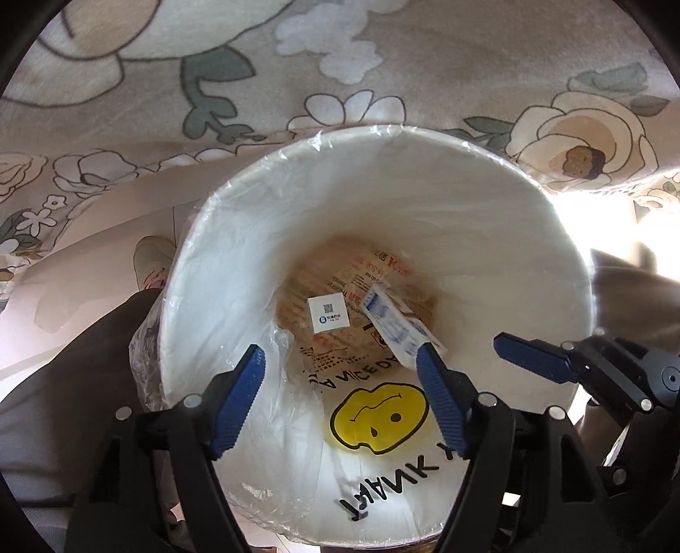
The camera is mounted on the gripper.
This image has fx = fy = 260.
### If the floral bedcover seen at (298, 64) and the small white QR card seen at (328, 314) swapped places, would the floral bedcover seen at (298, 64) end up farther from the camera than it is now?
yes

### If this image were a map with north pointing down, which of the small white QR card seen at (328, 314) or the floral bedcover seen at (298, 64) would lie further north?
the small white QR card

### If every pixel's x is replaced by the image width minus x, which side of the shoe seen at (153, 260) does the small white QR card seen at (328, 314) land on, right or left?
left

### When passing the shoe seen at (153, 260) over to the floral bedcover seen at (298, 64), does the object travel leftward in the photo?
no

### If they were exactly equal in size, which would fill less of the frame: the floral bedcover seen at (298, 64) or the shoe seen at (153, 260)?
the shoe

